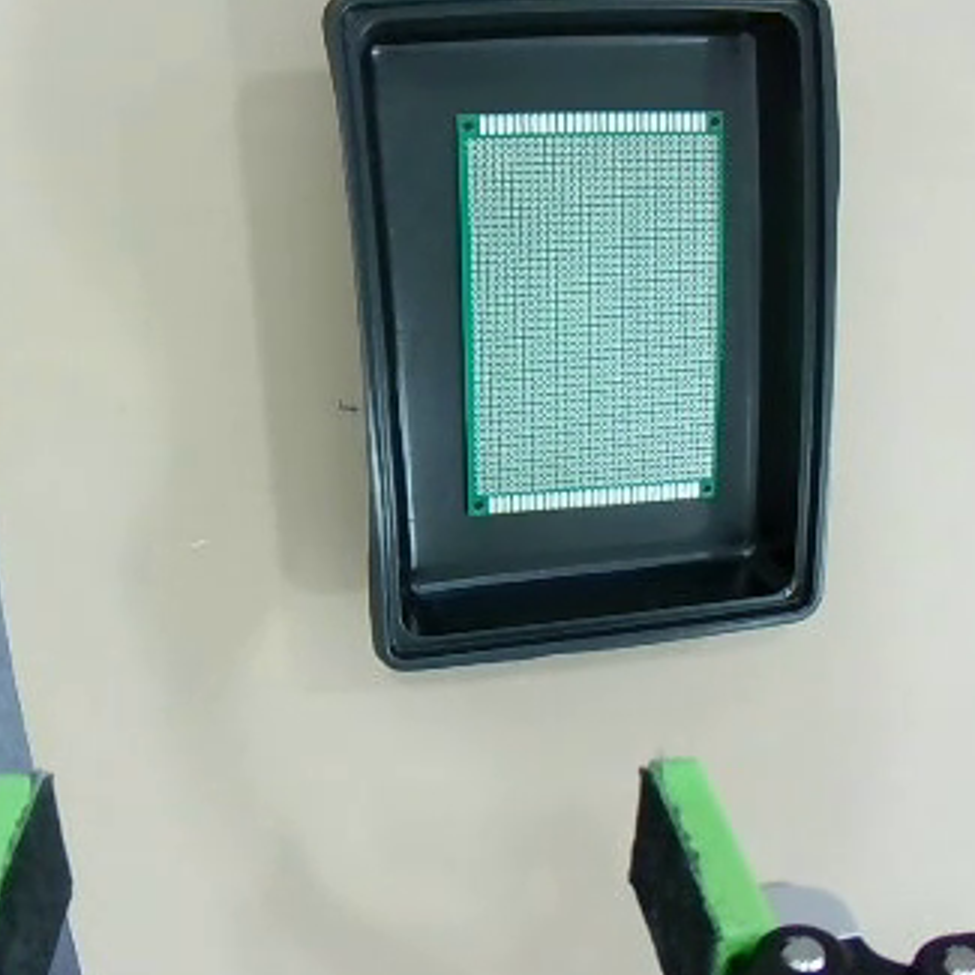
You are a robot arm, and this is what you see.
How far does the dotted green board extend at its longest?
Answer: approx. 11.9 cm
I'd like the distance from the camera to the black tray.
Answer: approx. 33.3 cm
